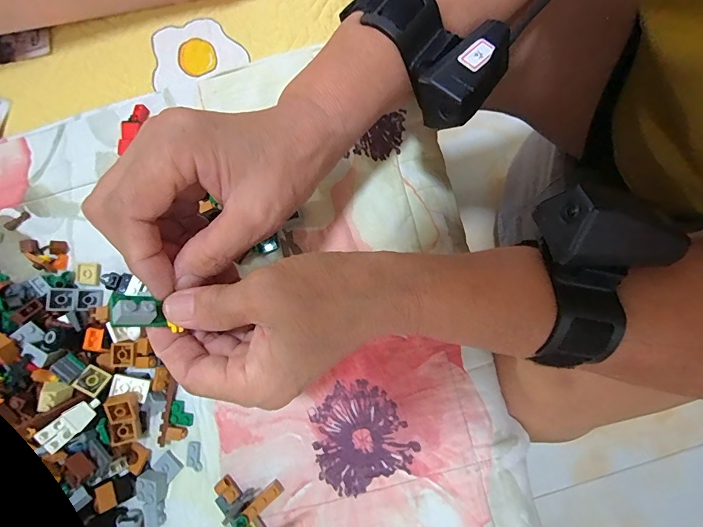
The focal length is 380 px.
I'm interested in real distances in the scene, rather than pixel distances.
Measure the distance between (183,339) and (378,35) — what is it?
201mm

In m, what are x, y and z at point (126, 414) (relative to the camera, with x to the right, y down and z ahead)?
(-0.151, 0.101, 0.253)

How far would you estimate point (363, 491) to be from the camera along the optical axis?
0.252 meters

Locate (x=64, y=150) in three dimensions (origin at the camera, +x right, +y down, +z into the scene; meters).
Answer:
(-0.228, -0.089, 0.299)

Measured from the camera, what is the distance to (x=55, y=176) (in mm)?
297

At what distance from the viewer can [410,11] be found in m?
0.218

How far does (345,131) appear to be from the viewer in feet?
0.703

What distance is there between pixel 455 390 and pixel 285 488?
0.134 metres

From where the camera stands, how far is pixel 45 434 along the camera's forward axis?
0.230 meters

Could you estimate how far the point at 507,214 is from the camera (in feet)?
2.173

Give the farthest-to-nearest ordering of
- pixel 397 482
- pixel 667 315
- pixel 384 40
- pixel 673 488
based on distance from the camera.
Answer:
1. pixel 673 488
2. pixel 397 482
3. pixel 384 40
4. pixel 667 315

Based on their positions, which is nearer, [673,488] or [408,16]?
[408,16]

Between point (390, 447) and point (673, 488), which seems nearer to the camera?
point (390, 447)

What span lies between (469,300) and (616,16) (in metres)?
0.382

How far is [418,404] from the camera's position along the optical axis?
25.8 cm

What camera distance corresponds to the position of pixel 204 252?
0.191 m

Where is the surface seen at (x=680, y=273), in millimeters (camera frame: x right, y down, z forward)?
(170, 5, 195)

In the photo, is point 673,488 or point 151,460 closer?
point 151,460

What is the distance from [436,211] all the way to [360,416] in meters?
0.161

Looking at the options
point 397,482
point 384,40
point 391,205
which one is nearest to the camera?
point 384,40

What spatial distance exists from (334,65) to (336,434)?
23.5 centimetres

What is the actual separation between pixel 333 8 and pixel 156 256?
269 mm

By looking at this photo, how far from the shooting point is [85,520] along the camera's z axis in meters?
0.250
